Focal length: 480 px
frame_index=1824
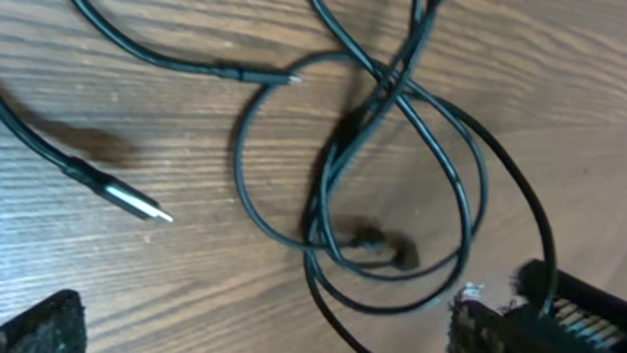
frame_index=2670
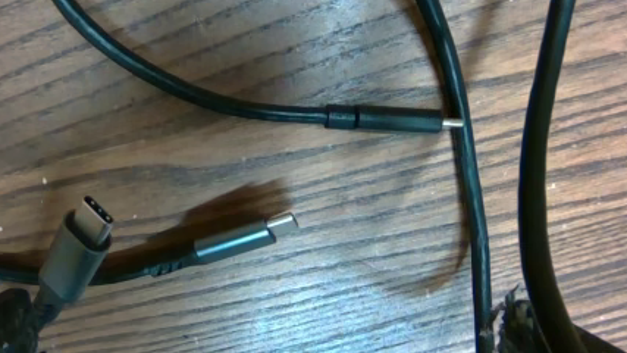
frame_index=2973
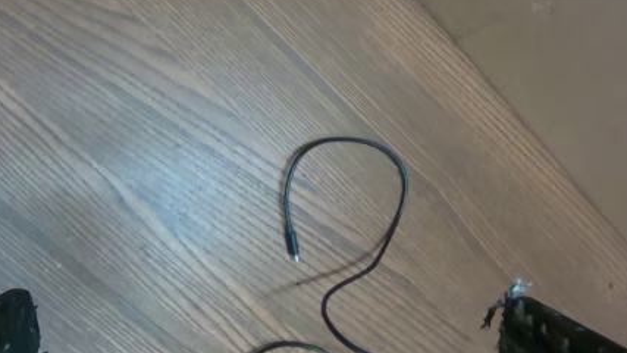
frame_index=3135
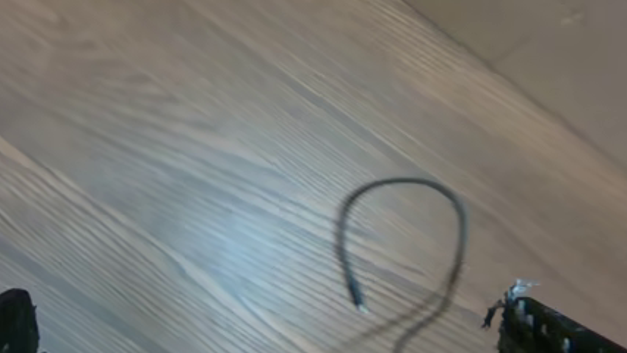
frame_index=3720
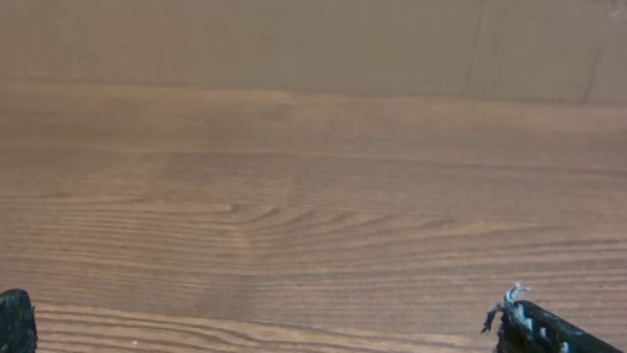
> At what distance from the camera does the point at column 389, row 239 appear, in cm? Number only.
37.9
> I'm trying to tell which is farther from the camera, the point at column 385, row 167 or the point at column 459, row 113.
point at column 459, row 113
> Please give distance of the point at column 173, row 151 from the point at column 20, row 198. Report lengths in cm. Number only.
14.7
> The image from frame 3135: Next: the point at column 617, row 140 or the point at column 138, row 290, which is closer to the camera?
point at column 138, row 290
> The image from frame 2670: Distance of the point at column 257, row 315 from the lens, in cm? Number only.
14.6
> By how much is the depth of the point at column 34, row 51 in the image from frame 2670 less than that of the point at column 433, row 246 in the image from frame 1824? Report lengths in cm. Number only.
26.3
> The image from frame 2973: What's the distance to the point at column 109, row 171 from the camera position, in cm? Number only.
40.7
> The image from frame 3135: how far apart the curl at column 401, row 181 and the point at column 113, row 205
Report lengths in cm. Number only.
29.1
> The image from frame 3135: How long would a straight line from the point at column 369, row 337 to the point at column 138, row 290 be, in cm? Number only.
22.5
